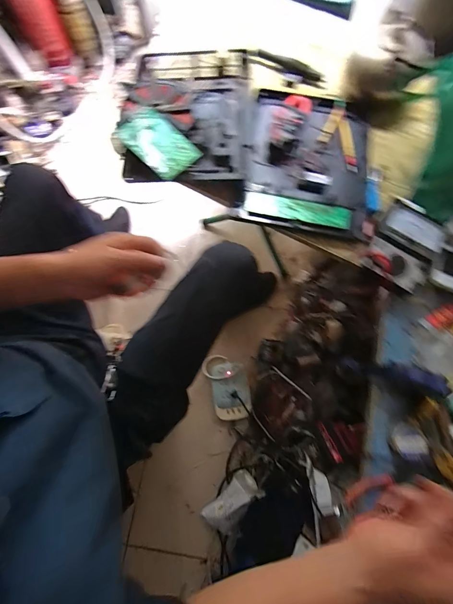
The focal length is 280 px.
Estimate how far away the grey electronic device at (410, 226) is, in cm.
55.0
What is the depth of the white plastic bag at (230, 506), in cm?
83.5
